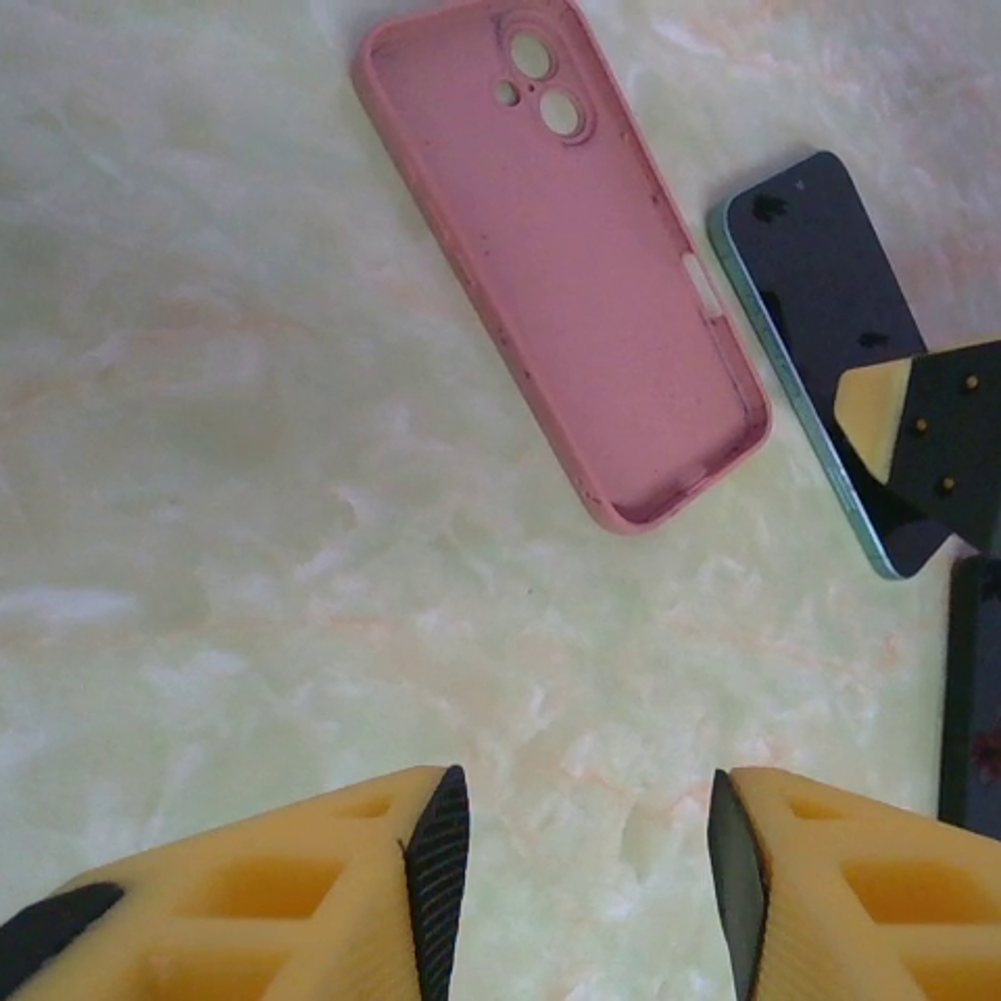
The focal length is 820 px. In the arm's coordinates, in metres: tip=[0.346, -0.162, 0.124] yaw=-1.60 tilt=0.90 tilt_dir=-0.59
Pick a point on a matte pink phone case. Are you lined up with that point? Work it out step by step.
Matte pink phone case: pixel (562, 261)
Where the gripper would land if it went straight down: (323, 714)
Error right in the picture ≈ 0.055 m
Error up in the picture ≈ 0.126 m
Picture right, in the arm's axes = (cos(yaw), sin(yaw)) = (cos(-1.60), sin(-1.60)) = (-0.029, -1.000)
Picture up, in the arm's axes = (-sin(yaw), cos(yaw)) = (1.000, -0.029)
Move = error right · picture right + error up · picture up = 0.055 · (-0.029, -1.000) + 0.126 · (1.000, -0.029) = (0.124, -0.059) m
Goal = tip + move = (0.346, -0.162) + (0.124, -0.059) = (0.470, -0.221) m
Distance to move = √(0.124² + (-0.059)²) = 0.137 m
Lined up (within 0.02 m)? 0.137 ≥ 0.02, so no
